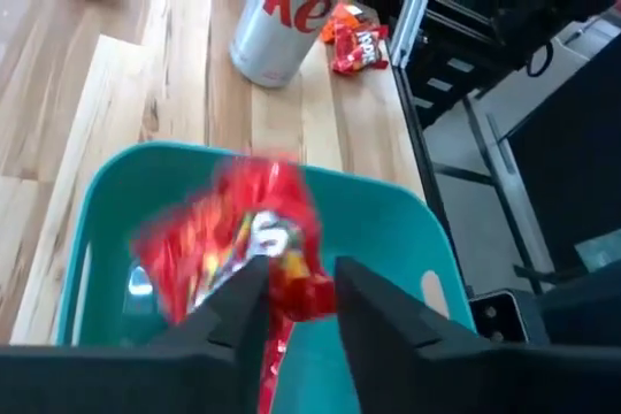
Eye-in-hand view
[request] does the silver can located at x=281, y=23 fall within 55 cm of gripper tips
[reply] yes
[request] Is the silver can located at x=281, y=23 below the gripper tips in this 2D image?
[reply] No.
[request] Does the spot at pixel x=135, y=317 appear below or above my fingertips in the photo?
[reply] In the photo, the spot at pixel x=135, y=317 is below the fingertips.
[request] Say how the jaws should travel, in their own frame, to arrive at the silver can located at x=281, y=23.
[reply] It's 0.3 cm left, 9.3 cm up and 22.3 cm forward in the gripper's frame.
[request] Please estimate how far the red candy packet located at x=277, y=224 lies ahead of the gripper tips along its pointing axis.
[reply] Roughly 1.5 cm ahead of the tips.
